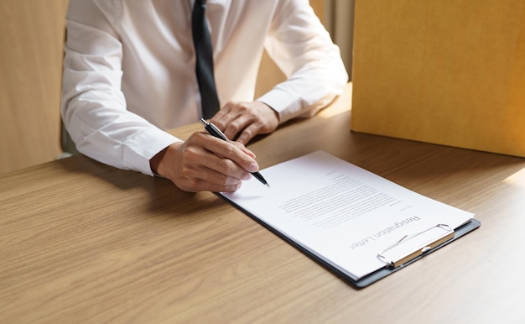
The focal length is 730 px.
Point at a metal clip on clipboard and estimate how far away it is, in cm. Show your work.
Pixel: (415, 245)
Edge pixels: (381, 260), (452, 229)
Span in the image = √((452 − 381)² + (260 − 229)²) = 77 px
Real span ≈ 10.0 cm
Distance from the camera = focal length × real span ÷ span in the image = 730 × 10.0 ÷ 77 = 94.8 cm
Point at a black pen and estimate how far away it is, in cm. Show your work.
Pixel: (223, 137)
Edge pixels: (201, 118), (269, 186)
Span in the image = √((269 − 201)² + (186 − 118)²) = 96 px
Real span ≈ 14.8 cm
Distance from the camera = focal length × real span ÷ span in the image = 730 × 14.8 ÷ 96 = 112.5 cm
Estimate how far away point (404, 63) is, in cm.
121.3
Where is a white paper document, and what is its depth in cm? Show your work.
Pixel: (341, 211)
Edge pixels: (220, 194), (470, 219)
Span in the image = √((470 − 220)² + (219 − 194)²) = 251 px
Real span ≈ 35.1 cm
Distance from the camera = focal length × real span ÷ span in the image = 730 × 35.1 ÷ 251 = 102.1 cm
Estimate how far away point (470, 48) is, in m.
1.134
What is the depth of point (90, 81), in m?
1.322
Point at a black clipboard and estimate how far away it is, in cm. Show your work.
Pixel: (388, 263)
Edge pixels: (217, 193), (479, 226)
Span in the image = √((479 − 217)² + (226 − 193)²) = 264 px
Real span ≈ 33.5 cm
Distance from the camera = focal length × real span ÷ span in the image = 730 × 33.5 ÷ 264 = 92.6 cm
